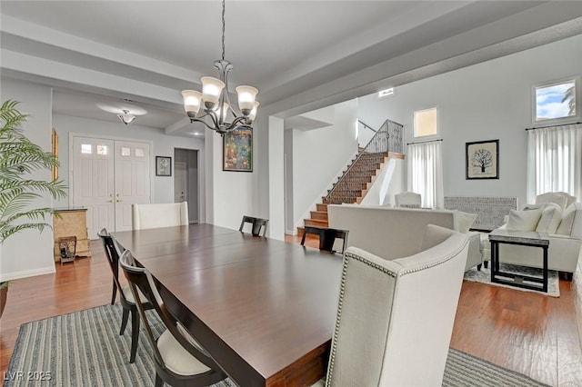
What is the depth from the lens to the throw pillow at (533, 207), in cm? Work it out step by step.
Opposite edges: (523, 208), (545, 206)
Actual span parallel to the image plane ≈ 36.1 cm
Span in pixels = √((545 − 523)² + (208 − 206)²) = 22 px
Focal length ≈ 280 px
Distance from the camera = focal length × actual span / span in pixels = 280 × 36.1 / 22 = 459.5 cm
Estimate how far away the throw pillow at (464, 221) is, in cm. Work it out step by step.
Opposite edges: (465, 212), (465, 233)
Actual span parallel to the image plane ≈ 25.3 cm
Span in pixels = 233 − 212 = 21 px
Distance from the camera = focal length × actual span / span in pixels = 280 × 25.3 / 21 = 337.3 cm
